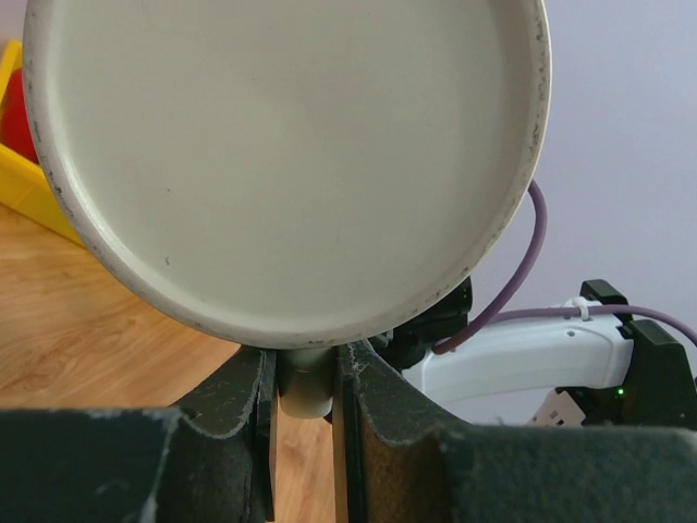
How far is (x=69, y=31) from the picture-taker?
0.09 meters

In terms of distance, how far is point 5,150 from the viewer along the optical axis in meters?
0.40

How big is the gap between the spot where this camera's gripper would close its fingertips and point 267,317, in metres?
0.04

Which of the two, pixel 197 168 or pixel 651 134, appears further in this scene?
pixel 651 134

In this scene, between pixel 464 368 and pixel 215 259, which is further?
pixel 464 368

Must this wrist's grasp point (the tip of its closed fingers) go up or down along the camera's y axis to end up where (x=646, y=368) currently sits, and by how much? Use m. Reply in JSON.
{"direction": "down", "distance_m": 0.061}

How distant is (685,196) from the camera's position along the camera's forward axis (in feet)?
2.32

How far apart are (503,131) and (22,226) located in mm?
499

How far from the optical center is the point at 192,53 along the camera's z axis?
0.309 ft

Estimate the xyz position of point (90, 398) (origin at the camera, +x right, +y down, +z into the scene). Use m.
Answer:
(-0.225, 0.119, 0.391)

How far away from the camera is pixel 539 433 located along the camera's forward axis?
0.04 metres

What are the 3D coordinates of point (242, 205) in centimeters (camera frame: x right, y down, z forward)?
(-2.3, -1.2, 10.1)

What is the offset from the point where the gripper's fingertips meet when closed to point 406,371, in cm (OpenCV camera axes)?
(5.5, 6.2, 20.3)

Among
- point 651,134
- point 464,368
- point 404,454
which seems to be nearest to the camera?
point 404,454

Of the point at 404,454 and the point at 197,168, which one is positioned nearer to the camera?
the point at 404,454

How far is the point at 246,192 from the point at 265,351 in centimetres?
3.6

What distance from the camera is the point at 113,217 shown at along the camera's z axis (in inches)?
3.89

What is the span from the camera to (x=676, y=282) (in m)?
0.74

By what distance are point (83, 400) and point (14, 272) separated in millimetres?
134

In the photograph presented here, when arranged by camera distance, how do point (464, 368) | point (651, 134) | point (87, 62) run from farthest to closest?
1. point (651, 134)
2. point (464, 368)
3. point (87, 62)

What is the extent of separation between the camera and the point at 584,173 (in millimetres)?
714

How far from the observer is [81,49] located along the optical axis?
91mm

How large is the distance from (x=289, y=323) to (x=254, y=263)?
0.61 inches

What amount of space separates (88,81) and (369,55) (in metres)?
0.06

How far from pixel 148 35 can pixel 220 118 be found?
2.1cm

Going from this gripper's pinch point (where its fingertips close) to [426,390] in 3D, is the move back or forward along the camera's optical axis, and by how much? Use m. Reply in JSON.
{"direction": "forward", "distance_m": 0.215}

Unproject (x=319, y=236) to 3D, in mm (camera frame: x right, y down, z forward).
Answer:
(-7, -5, 103)
